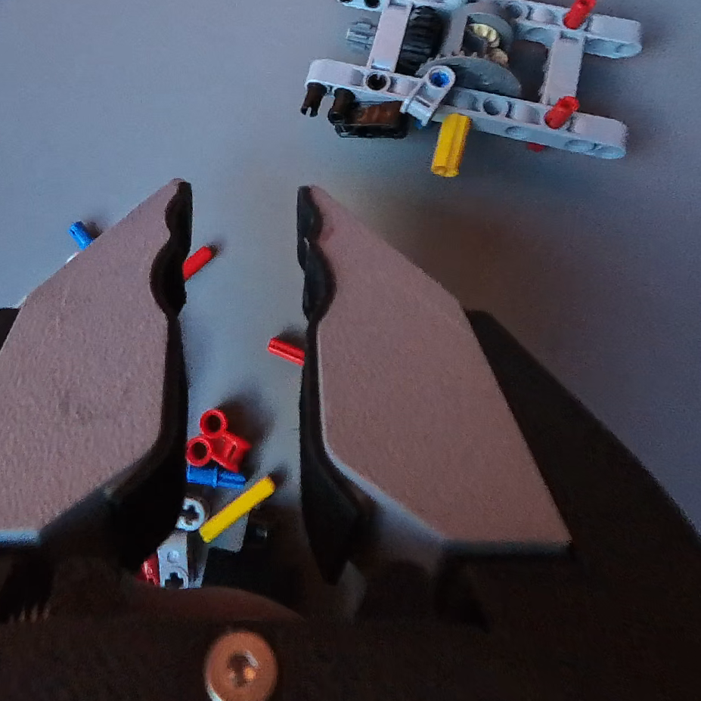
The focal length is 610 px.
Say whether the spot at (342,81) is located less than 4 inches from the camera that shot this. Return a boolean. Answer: False
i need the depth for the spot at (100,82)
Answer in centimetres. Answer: It's roughly 17.7 centimetres from the lens.
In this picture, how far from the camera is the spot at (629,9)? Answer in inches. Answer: About 7.4 inches.
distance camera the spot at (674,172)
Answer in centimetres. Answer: That's 18.6 centimetres.
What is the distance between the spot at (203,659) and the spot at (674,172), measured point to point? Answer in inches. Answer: Close to 7.2 inches.
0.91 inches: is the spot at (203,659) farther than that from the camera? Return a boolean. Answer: True
